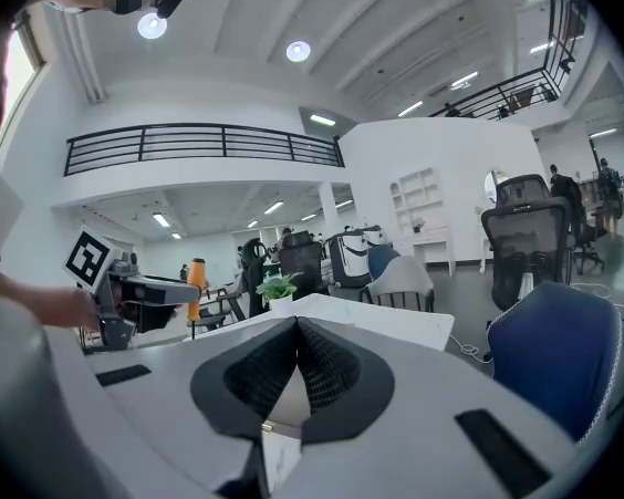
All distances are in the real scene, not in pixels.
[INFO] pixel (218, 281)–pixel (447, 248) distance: 7.08 m.
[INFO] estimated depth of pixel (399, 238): 3.29 m.
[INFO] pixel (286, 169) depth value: 3.09 m.
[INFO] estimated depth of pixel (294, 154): 3.48 m.
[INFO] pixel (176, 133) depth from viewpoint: 2.06 m.
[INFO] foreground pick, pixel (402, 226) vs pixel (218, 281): Pixel (402, 226).
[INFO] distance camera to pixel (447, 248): 2.43 m.
